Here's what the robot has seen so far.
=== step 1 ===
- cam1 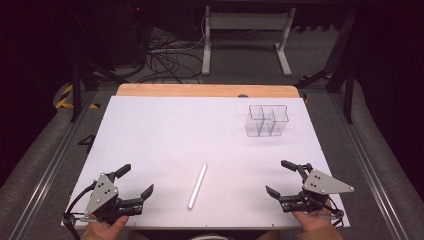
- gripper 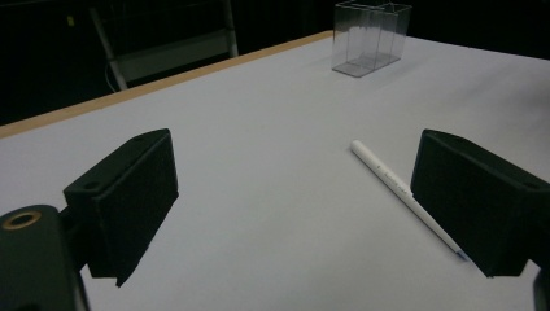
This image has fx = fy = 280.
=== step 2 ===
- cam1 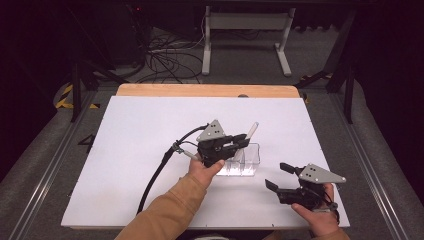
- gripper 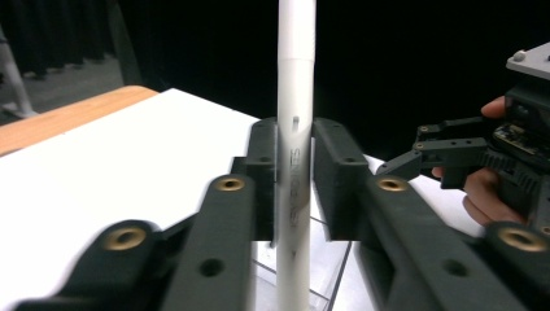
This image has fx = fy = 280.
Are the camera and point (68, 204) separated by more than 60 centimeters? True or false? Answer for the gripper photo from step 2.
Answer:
False
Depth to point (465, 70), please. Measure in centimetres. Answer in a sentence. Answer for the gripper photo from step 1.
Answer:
Measured from the camera, point (465, 70) is 45.6 centimeters away.
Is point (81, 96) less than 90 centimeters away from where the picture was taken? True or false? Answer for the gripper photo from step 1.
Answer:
False
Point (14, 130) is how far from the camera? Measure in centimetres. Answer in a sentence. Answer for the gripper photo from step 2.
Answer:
Measured from the camera, point (14, 130) is 36.8 centimeters away.
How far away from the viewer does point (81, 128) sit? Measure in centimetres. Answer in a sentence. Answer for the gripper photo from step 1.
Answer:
Point (81, 128) sits 38.6 centimeters from the camera.
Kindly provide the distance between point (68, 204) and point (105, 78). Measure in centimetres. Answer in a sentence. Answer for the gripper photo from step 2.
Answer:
The estimated distance from point (105, 78) to point (68, 204) is 207.2 centimeters.
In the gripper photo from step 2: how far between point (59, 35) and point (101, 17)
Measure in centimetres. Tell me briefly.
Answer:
Straight-line distance, point (59, 35) to point (101, 17): 33.1 centimeters.
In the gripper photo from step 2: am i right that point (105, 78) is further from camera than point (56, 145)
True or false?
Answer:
True
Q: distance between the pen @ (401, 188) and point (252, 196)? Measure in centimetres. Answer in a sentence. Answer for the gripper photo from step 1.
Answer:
Taking depth into account, the pen @ (401, 188) and point (252, 196) are 13.1 centimeters apart.
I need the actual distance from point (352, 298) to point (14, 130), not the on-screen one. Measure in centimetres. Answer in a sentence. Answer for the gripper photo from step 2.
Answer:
A straight line from point (352, 298) to point (14, 130) would be 45.5 centimeters long.
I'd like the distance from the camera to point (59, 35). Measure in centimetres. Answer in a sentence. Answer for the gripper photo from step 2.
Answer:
The camera is separated from point (59, 35) by 181.2 centimeters.
